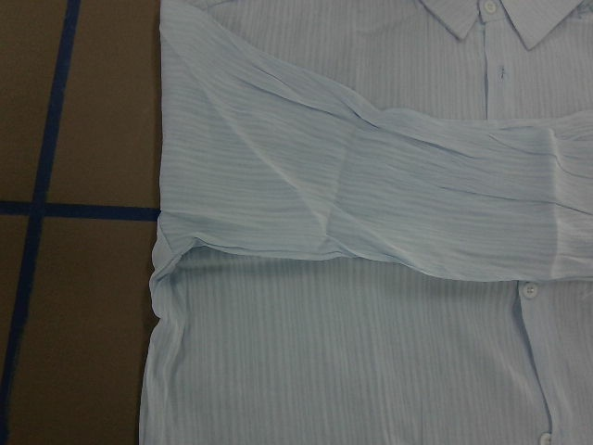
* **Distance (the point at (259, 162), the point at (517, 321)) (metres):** 0.23
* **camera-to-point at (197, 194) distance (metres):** 0.31
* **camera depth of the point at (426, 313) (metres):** 0.32
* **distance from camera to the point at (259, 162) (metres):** 0.33
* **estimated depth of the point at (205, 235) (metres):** 0.31
